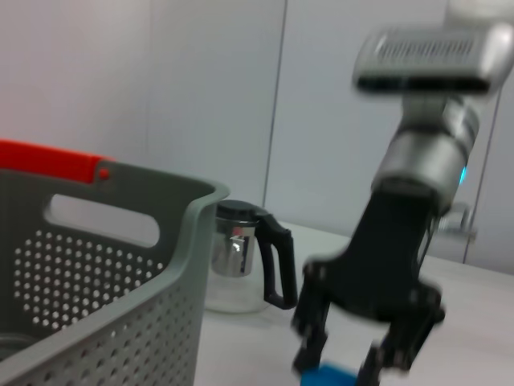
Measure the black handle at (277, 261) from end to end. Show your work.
Real size ≈ 10.8 cm
Edge pixels: (271, 215), (284, 309)
Size in pixels = √((284 − 271)² + (309 − 215)²) = 95 px
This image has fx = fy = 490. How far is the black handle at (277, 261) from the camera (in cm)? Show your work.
Distance = focal length × real size ÷ size in pixels = 490 × 10.8 ÷ 95 = 55.7 cm
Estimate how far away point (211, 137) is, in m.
0.780
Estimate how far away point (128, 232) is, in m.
0.641
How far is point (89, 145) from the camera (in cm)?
54.8
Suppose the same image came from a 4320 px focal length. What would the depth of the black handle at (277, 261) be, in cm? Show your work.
Distance = focal length × real size ÷ size in pixels = 4320 × 10.8 ÷ 95 = 491.1 cm
